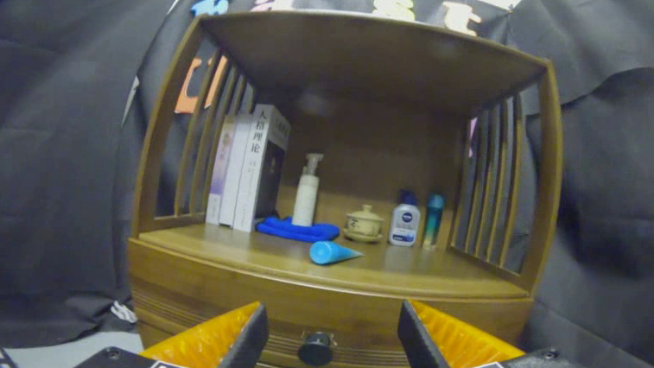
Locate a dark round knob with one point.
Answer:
(316, 348)

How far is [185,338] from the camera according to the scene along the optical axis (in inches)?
3.40

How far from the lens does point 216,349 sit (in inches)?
3.37

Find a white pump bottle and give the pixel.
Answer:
[306, 191]

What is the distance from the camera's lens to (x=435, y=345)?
8.8cm

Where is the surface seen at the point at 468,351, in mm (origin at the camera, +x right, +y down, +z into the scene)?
(56, 75, 80)

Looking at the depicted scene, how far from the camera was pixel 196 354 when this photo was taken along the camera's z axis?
0.077 m

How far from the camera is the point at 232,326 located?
110 mm

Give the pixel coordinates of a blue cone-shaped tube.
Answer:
(333, 251)

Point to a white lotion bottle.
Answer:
(405,219)

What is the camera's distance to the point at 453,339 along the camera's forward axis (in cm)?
9.2

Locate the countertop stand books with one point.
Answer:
[249, 168]

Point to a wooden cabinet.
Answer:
[227, 275]

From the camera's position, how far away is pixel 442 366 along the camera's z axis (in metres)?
0.073

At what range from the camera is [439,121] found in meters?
0.538
